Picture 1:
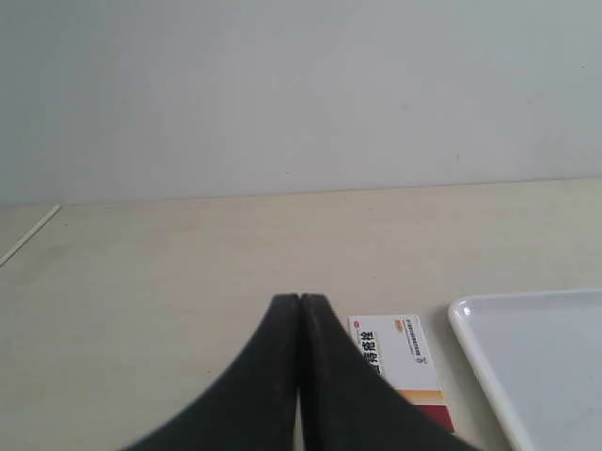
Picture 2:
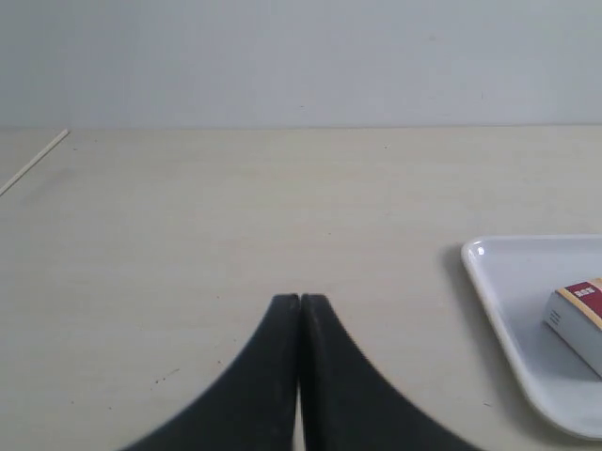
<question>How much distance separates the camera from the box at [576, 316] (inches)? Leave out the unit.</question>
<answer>12.5</answer>
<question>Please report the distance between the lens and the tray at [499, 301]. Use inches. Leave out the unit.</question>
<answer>14.7</answer>
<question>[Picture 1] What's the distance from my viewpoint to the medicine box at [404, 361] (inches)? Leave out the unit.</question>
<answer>15.1</answer>
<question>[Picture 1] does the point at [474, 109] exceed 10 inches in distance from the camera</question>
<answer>yep</answer>
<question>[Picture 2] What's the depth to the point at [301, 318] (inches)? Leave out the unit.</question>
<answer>3.9</answer>
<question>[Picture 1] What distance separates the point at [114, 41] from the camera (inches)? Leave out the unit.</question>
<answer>22.7</answer>
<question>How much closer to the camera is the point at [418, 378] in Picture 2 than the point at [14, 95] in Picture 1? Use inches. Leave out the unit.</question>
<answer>11.7</answer>
